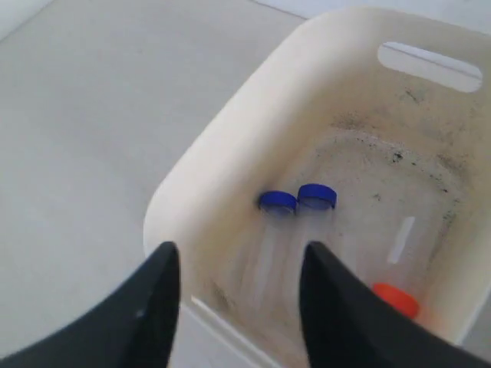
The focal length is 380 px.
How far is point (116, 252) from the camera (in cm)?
39.0
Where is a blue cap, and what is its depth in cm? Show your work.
Location: (314, 195)
Endpoints: (298, 193), (336, 199)
Size in pixels = sqrt((336 - 298)^2 + (199 - 193)^2) = 38 px
True size: about 3.6 cm
Distance from the camera = focal length * true size / size in pixels = 380 * 3.6 / 38 = 36.0 cm
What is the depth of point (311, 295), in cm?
9.7
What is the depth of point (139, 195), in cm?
42.3
